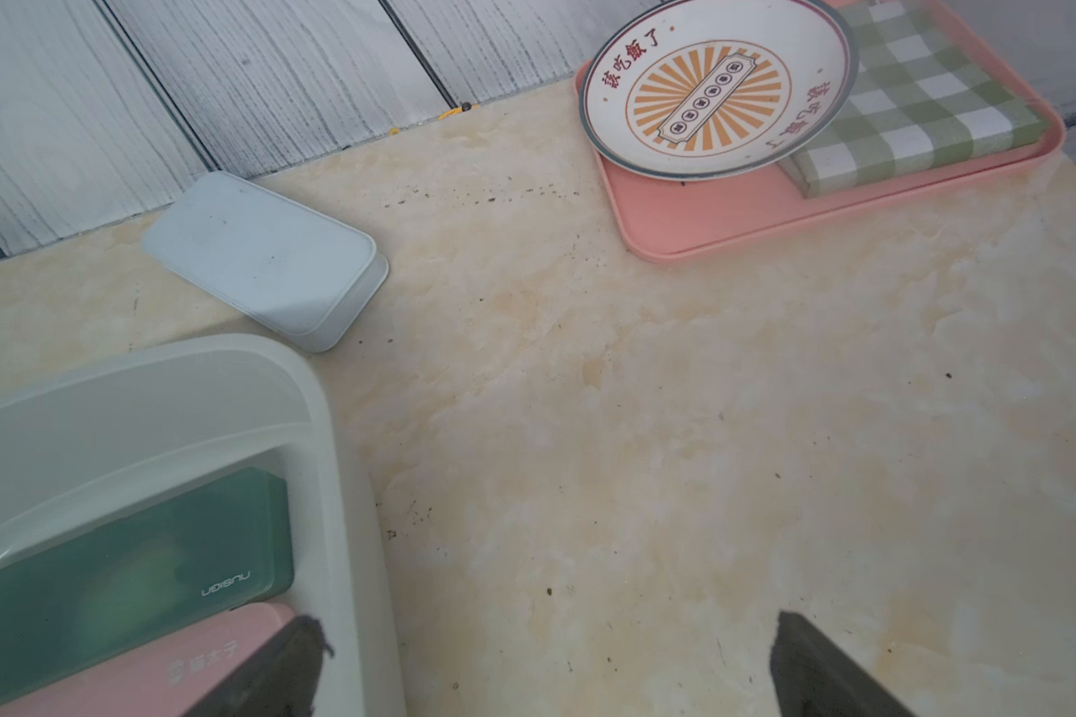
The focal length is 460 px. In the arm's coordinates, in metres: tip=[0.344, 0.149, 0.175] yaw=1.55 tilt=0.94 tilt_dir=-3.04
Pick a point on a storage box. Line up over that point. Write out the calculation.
Storage box: pixel (342, 495)
Where the gripper would land: (601, 614)
Offset right in the picture ≈ -0.101 m
Offset up in the picture ≈ 0.040 m
Picture right, in the arm's axes = (cos(yaw), sin(yaw)) = (cos(1.55), sin(1.55)) = (0.021, 1.000)
Picture up, in the arm's axes = (-sin(yaw), cos(yaw)) = (-1.000, 0.021)
Move = offset right * picture right + offset up * picture up = -0.101 * (0.021, 1.000) + 0.040 * (-1.000, 0.021) = (-0.042, -0.100) m
Target = tip + move = (0.344, 0.149) + (-0.042, -0.100) = (0.302, 0.049) m
Distance to move = sqrt((-0.042)^2 + (-0.100)^2) = 0.108 m
Lined up already (within 0.02 m)? 0.108 >= 0.02, so no
